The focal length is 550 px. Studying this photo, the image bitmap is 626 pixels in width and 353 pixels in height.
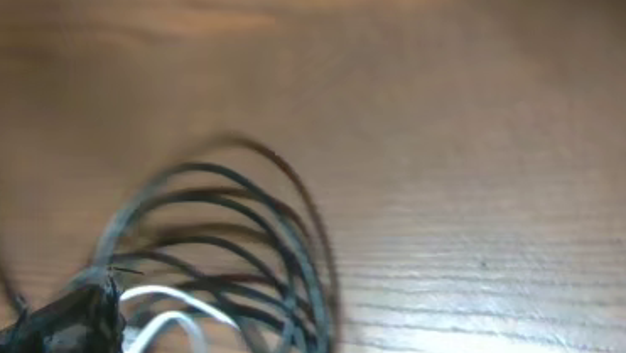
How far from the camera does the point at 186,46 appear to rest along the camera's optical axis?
31.1 cm

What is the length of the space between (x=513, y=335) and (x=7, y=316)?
0.317m

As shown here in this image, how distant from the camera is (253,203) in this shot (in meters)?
0.297

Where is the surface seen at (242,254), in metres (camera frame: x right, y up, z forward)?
(-0.036, -0.041, 0.301)

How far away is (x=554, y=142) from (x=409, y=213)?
7.4 centimetres

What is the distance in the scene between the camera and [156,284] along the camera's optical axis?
327 millimetres

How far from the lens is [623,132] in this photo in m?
0.215

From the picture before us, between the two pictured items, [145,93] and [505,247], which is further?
[145,93]

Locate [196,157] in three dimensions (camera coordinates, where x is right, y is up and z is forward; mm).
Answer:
(-63, 11, 311)

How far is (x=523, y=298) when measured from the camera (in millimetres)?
238

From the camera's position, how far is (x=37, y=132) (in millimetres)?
363

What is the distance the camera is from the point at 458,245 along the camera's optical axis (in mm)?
250

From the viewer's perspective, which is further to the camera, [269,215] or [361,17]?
[269,215]

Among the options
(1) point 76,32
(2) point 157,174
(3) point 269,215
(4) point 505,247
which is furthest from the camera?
(1) point 76,32

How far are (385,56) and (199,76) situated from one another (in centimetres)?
10.8

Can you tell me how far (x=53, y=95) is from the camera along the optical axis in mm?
356

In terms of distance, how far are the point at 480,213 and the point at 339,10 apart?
0.395 feet

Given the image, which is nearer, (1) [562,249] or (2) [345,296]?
(1) [562,249]

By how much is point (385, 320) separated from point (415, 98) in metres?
0.107

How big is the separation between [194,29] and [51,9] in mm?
110

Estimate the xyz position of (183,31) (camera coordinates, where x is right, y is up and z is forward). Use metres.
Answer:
(-0.072, 0.082, 0.312)

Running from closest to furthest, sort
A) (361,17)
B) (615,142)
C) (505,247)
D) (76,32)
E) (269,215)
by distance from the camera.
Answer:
(615,142) → (505,247) → (361,17) → (269,215) → (76,32)

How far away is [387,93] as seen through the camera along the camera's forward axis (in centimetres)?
26.1
